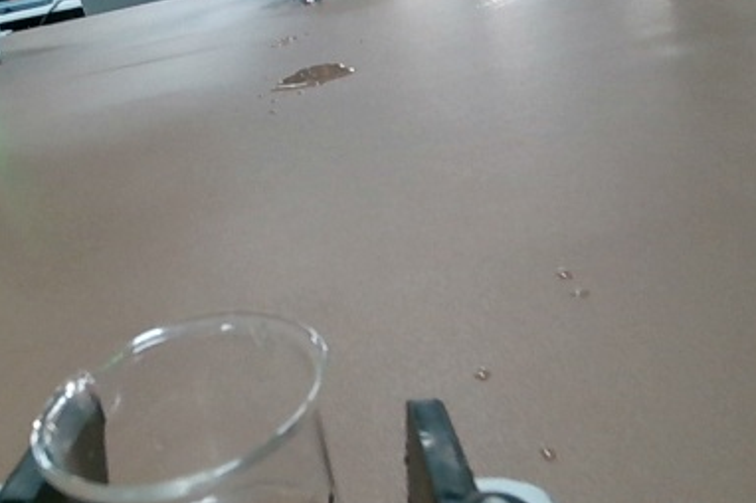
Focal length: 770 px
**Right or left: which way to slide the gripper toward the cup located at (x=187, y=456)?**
left

